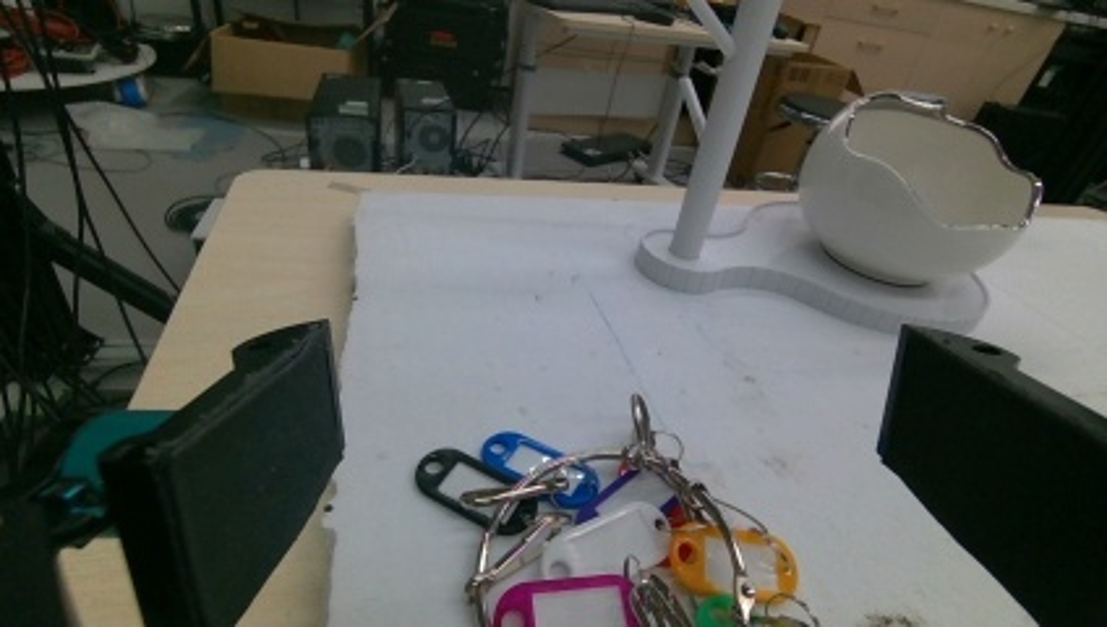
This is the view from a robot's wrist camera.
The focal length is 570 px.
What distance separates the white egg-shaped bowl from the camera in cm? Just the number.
31.8
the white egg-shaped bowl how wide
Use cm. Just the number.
12.6
